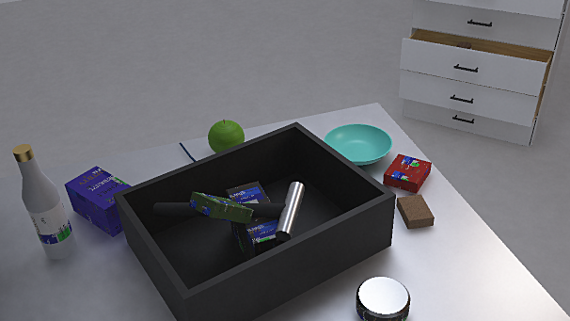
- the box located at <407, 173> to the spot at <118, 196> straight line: 57.6 cm
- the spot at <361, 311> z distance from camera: 88.0 cm
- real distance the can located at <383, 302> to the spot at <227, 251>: 30.8 cm
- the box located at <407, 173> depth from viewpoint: 116.1 cm
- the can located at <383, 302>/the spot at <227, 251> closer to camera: the can located at <383, 302>
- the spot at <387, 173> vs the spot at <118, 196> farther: the spot at <387, 173>
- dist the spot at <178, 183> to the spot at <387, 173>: 42.9 cm
